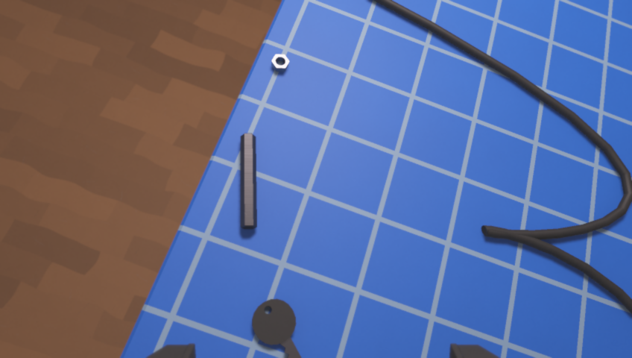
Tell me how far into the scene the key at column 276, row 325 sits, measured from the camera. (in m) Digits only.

0.241

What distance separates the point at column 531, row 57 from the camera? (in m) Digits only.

0.336

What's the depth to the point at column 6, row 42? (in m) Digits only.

1.189

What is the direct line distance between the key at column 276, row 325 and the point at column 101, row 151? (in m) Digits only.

1.034

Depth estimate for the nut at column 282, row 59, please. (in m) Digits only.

0.298

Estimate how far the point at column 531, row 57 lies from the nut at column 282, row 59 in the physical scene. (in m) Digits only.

0.182

